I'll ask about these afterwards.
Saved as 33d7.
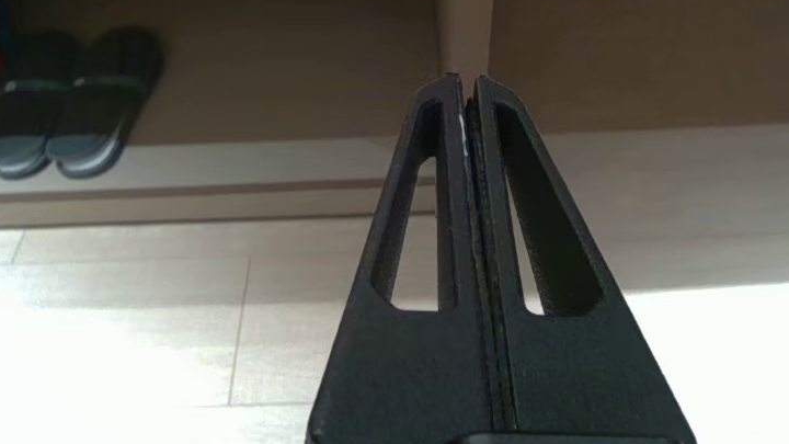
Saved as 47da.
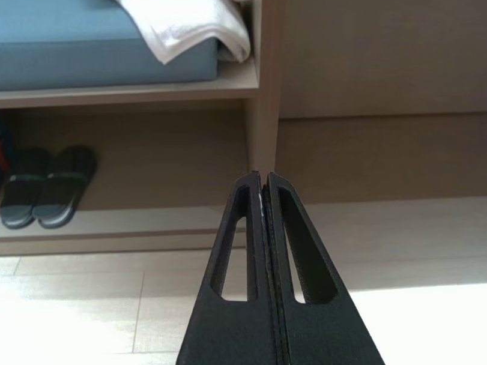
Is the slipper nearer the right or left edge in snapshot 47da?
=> left
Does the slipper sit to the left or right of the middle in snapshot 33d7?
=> left
